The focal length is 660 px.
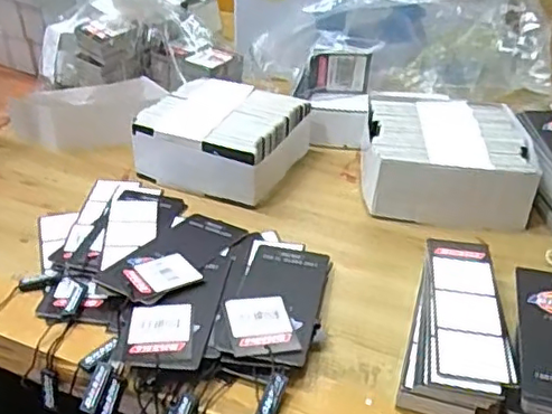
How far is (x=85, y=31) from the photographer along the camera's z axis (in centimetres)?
60.5

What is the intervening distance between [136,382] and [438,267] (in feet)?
0.641

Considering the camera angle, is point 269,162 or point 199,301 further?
point 269,162

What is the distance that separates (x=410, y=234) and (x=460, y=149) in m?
0.072

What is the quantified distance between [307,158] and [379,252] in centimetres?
12.9

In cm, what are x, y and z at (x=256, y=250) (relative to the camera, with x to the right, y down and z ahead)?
(-1.3, 3.0, 45.6)

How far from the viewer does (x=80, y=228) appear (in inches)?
18.58

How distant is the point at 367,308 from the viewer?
0.425 m

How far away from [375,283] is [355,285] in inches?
0.56

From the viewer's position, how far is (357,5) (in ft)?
2.017

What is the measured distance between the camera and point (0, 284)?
42.7 centimetres

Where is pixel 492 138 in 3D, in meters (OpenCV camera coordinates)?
(0.163, -0.052, 0.509)

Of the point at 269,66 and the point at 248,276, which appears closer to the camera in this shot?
the point at 248,276

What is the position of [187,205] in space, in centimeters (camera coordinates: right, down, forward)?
(-6.9, -0.1, 51.4)

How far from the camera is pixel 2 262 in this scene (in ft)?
1.467

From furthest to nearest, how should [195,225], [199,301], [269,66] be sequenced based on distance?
1. [269,66]
2. [195,225]
3. [199,301]

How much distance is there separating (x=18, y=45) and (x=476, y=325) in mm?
590

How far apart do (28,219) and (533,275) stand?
1.167 ft

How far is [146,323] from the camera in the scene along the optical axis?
380 millimetres

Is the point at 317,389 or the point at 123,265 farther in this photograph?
the point at 123,265

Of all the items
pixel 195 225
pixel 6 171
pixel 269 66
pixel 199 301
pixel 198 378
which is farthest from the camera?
pixel 269 66

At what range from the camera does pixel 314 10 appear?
658mm

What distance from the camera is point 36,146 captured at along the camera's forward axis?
0.584m
